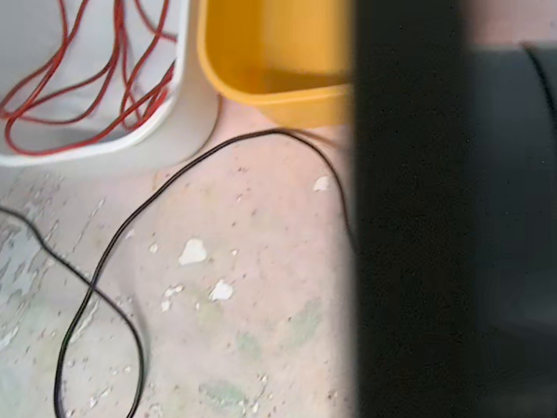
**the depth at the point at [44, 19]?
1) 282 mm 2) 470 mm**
2) 470 mm

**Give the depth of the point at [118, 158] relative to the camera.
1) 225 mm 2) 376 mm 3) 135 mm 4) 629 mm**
2) 376 mm

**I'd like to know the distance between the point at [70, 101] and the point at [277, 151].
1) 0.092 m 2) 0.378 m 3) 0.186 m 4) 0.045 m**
3) 0.186 m

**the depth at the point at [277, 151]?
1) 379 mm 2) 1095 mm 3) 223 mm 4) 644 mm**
1) 379 mm

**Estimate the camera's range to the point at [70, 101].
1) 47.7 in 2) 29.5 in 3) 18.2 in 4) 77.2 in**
3) 18.2 in

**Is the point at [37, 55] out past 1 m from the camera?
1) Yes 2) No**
2) No

